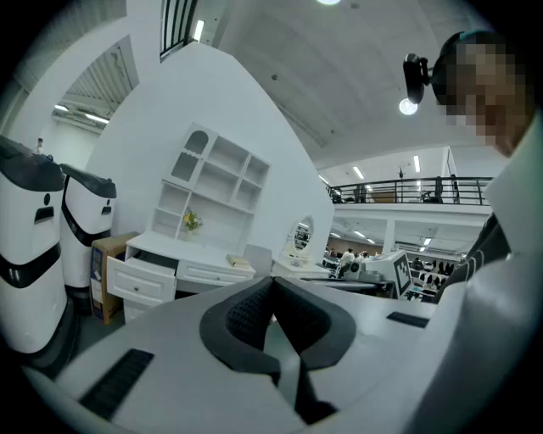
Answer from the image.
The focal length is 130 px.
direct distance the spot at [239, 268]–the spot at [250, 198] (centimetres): 97
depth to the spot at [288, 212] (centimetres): 211
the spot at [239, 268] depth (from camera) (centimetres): 106
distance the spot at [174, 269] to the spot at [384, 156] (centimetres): 674
